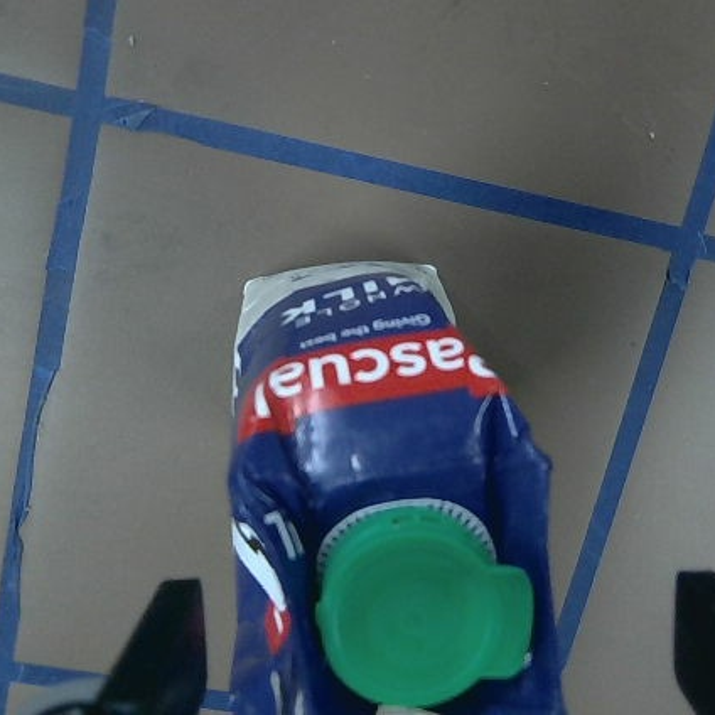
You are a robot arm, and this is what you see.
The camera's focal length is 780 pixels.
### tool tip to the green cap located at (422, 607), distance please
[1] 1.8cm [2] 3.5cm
[2] 3.5cm

